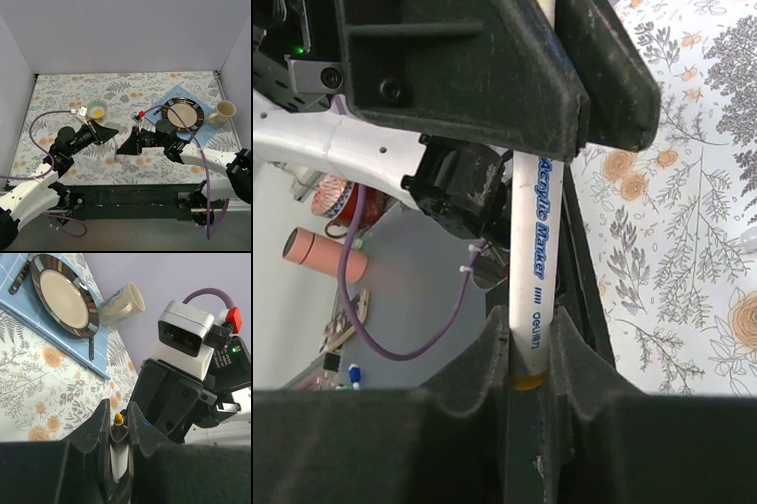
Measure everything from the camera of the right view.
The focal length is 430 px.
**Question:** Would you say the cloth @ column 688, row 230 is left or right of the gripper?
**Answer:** Right.

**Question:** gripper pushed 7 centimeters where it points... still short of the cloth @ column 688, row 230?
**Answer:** Yes.

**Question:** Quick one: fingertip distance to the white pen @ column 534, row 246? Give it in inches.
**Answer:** 1.5 inches.

